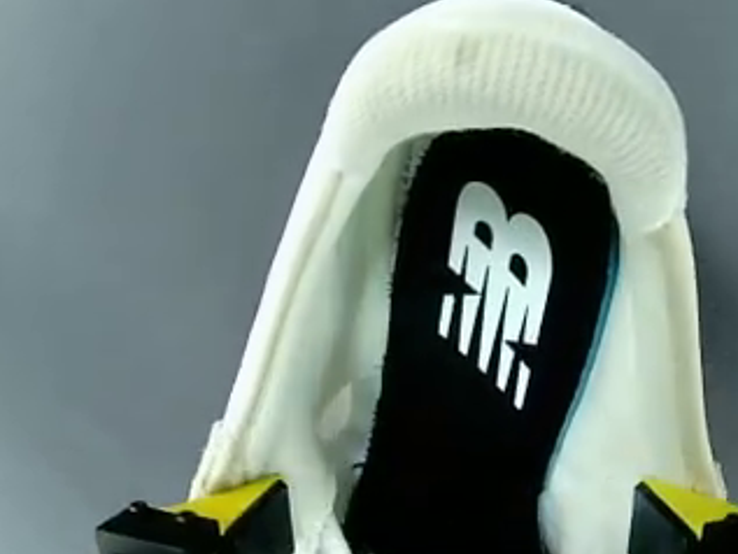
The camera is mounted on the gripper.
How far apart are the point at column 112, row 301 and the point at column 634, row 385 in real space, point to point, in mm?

196 mm

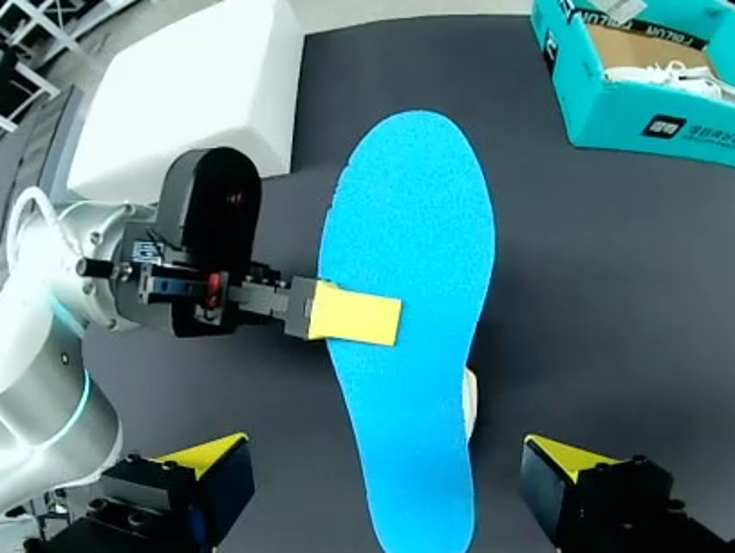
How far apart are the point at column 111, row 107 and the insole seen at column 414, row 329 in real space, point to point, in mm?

642 mm

